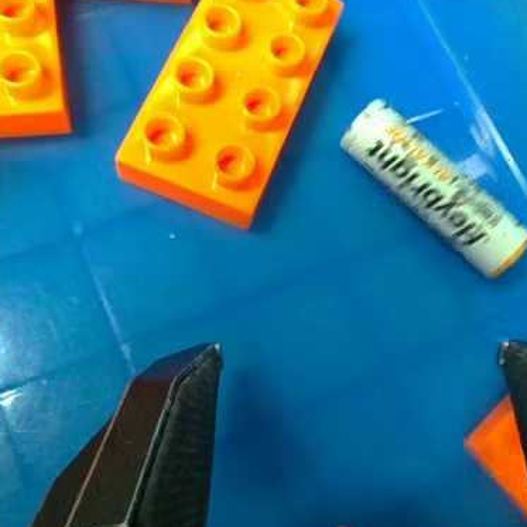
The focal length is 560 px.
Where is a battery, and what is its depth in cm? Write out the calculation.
Pixel: (435, 188)
Opposite edges: (356, 117), (516, 260)
Size in the image = sqrt((516 - 356)**2 + (260 - 117)**2) = 215 px
True size ~ 4.7 cm
Distance = focal length * true size / size in the image = 560 * 4.7 / 215 = 12.2 cm
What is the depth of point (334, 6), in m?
0.132
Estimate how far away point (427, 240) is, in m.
0.130
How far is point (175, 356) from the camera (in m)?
0.094
